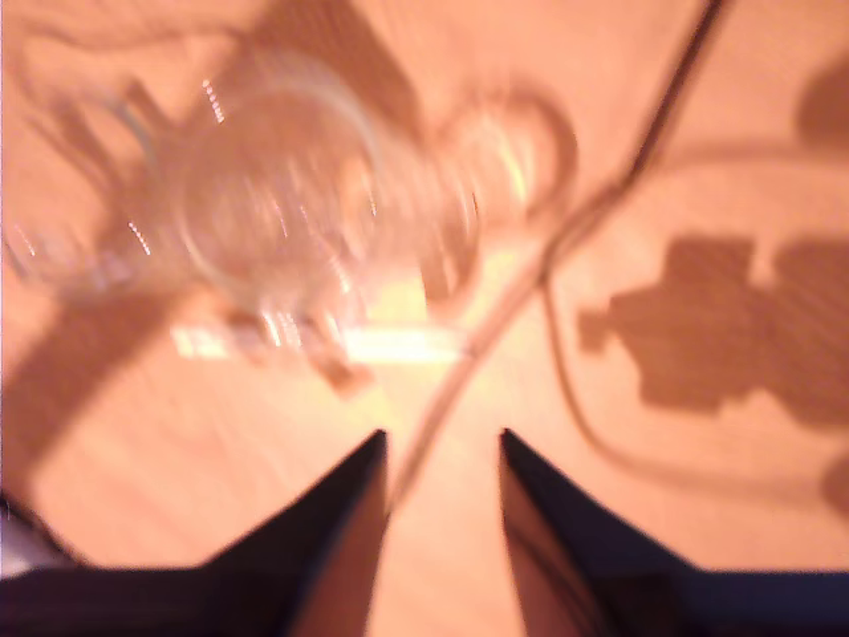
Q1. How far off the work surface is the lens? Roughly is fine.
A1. 0.25 m.

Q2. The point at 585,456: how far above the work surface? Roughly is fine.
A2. 0.00 m.

